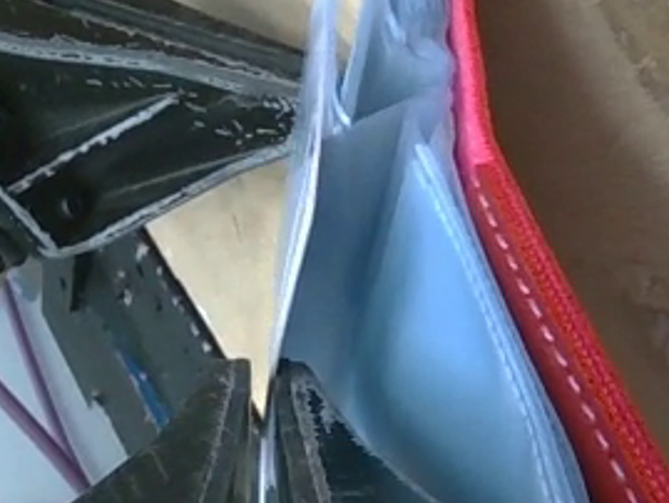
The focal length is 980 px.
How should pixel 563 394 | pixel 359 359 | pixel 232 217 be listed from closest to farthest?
pixel 563 394, pixel 359 359, pixel 232 217

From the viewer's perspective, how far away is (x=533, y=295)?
0.129m

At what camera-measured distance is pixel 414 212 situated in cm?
14.8

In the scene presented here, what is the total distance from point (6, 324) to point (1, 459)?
0.166 metres

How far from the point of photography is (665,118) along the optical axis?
0.512 feet

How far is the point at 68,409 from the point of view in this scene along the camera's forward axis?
482mm

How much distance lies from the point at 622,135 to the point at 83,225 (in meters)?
0.131

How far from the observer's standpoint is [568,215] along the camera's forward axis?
0.178 metres

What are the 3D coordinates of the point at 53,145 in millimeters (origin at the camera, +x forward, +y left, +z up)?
(224, 65, 25)

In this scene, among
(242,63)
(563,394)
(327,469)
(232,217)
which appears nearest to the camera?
(327,469)

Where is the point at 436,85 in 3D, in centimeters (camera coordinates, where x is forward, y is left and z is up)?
(15.5, -1.6, 2.6)

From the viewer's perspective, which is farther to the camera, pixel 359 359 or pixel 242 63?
pixel 242 63

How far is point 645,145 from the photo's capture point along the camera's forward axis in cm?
16.0

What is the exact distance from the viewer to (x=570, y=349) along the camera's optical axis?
124 mm

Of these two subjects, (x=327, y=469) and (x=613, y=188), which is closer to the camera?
(x=327, y=469)

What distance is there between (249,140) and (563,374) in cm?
11.4

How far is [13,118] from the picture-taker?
222 mm

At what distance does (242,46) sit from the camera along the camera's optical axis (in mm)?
212

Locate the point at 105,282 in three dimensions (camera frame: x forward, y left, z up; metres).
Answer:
(0.398, 0.094, -0.013)

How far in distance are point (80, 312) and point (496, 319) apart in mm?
327

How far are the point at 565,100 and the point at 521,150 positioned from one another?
1.5 centimetres

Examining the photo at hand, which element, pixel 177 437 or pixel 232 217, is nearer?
pixel 177 437

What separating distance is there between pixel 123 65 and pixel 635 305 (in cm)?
11.3
